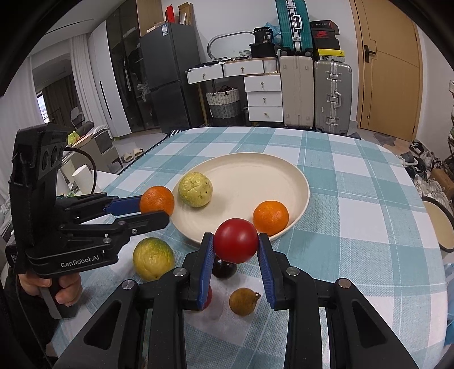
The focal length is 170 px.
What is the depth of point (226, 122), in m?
1.692
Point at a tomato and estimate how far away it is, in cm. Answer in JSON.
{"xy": [235, 241], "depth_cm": 10.6}
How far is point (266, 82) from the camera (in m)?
1.298
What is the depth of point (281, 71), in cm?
118.1
